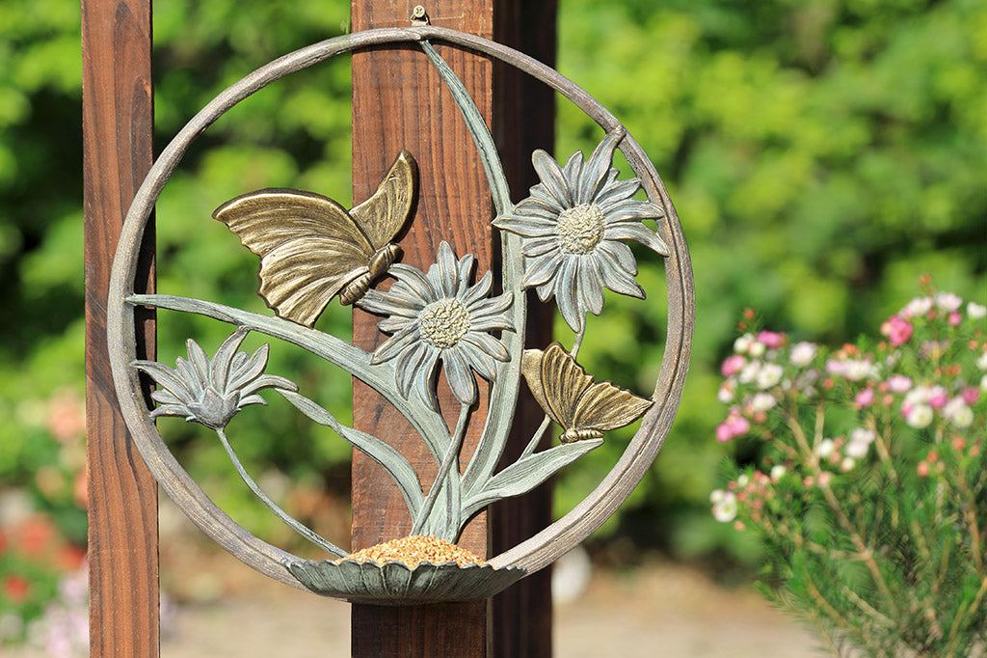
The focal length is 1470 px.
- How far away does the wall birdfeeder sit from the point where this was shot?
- around 76.6 centimeters
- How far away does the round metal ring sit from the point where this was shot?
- around 75.5 centimeters
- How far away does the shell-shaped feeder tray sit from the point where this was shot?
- around 70.8 centimeters
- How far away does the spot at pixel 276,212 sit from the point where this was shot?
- around 76.5 centimeters
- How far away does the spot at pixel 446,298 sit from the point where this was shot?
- around 76.6 centimeters
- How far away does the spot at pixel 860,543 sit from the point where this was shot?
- around 95.7 centimeters
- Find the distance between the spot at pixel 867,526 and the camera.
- around 96.8 centimeters
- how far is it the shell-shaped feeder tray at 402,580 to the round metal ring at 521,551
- around 7.5 centimeters
